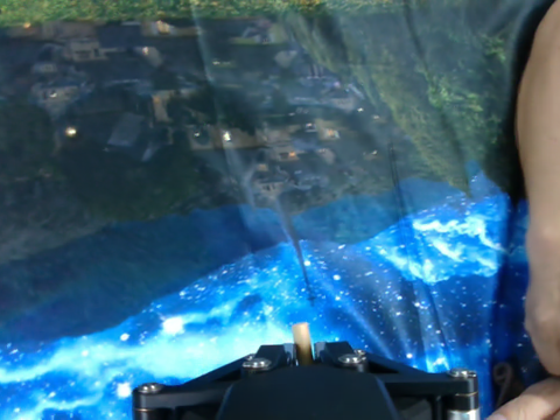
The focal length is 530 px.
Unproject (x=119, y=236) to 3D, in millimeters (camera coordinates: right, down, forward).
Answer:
(-122, 19, 379)

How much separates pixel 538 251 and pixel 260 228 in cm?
23.4

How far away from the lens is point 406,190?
0.462m

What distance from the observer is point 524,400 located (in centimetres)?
36.5

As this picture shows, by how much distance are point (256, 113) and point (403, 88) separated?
0.548 ft

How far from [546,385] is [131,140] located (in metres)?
0.386

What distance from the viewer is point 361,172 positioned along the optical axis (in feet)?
1.491

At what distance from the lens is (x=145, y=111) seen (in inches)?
16.27

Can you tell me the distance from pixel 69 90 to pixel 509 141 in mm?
432

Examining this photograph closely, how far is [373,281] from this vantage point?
0.424 metres

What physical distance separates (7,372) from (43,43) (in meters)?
0.255

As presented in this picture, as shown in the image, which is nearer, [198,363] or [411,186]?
[198,363]

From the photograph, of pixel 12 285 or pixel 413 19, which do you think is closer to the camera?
pixel 12 285

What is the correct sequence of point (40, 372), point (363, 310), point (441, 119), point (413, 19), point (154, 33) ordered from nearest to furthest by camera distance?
point (40, 372) → point (363, 310) → point (154, 33) → point (441, 119) → point (413, 19)

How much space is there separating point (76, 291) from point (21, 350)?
0.168ft

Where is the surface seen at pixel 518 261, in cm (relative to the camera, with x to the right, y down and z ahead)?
(23.7, 5.1, 46.5)

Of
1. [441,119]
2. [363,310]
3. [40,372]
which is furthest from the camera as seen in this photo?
[441,119]

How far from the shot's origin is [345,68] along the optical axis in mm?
486

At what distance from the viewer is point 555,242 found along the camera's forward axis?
0.382 metres

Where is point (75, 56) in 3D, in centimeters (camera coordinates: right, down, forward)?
(-16.8, -12.7, 41.2)

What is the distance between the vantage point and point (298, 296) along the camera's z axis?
39.6cm

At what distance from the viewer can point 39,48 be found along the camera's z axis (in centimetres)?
40.6
